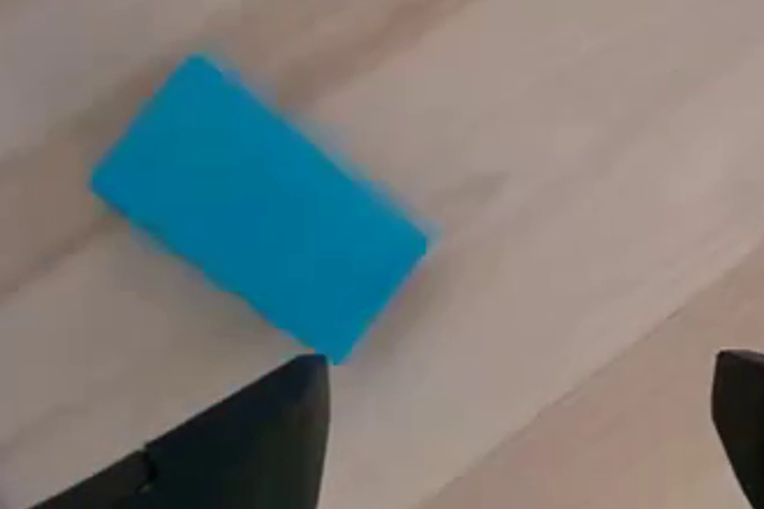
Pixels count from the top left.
required jaw opening for the teal block: 34 mm
real length of the teal block: 62 mm
